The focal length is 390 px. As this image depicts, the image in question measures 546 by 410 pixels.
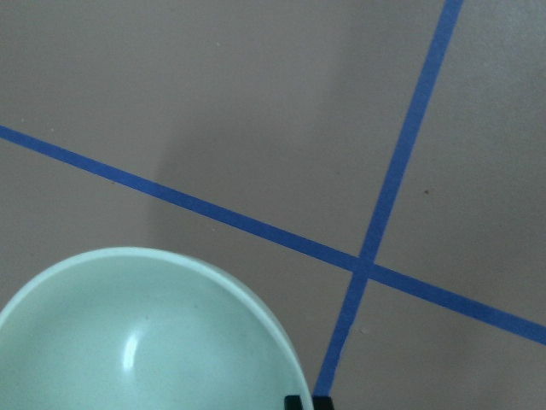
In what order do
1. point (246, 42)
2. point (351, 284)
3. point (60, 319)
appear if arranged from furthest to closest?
point (246, 42)
point (351, 284)
point (60, 319)

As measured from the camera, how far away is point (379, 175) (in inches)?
9.73

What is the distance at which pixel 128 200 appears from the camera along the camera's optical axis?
29.6 cm

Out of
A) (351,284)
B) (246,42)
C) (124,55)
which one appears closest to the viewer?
(351,284)

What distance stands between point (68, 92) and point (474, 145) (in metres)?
0.298

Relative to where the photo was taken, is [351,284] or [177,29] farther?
[177,29]

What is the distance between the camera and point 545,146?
0.222 metres

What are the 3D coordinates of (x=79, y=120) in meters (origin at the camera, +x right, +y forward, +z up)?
(-0.152, 0.309, 0.065)

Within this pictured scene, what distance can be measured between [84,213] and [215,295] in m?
0.171

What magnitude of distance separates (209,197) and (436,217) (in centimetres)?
15.0

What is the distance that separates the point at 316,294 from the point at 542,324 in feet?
0.423

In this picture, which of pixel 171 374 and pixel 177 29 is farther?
pixel 177 29

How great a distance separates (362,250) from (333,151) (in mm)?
66

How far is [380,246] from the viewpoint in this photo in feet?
0.808

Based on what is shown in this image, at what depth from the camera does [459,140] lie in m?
0.235

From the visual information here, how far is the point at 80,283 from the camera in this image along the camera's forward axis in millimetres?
179

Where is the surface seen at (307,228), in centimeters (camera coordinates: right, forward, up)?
(2.3, 25.9, -1.6)

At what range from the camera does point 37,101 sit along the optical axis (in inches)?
12.61

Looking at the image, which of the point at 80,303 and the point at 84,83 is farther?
the point at 84,83

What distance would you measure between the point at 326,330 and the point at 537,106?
0.182 m

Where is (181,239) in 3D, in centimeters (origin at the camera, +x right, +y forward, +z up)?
(-6.6, 28.4, -2.6)

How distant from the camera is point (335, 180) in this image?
254 millimetres

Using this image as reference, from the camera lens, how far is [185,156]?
0.284m
